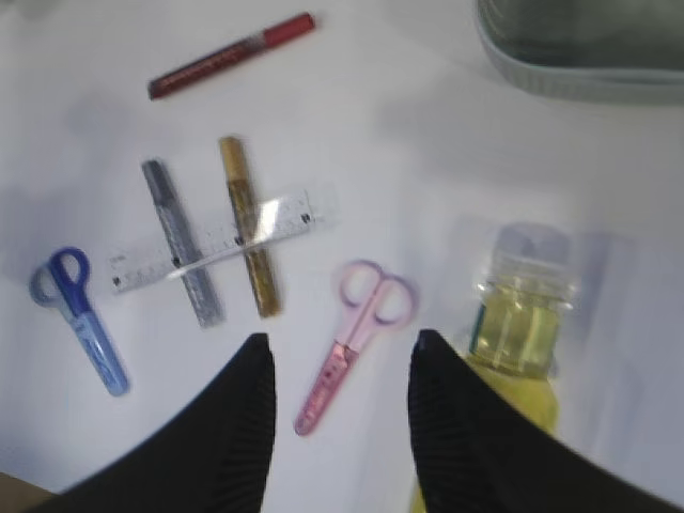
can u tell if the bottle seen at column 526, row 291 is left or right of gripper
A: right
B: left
A: right
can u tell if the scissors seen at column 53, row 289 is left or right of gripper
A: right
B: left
B: left
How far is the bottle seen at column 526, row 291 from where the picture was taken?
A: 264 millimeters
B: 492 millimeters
A: 264 millimeters
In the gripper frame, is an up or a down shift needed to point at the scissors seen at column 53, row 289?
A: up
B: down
B: down
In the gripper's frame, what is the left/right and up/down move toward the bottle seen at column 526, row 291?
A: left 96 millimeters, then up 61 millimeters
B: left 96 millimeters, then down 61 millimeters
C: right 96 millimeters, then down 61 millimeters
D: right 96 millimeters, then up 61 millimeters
C: right 96 millimeters, then down 61 millimeters
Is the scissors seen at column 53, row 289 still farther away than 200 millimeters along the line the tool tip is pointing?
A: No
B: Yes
B: Yes
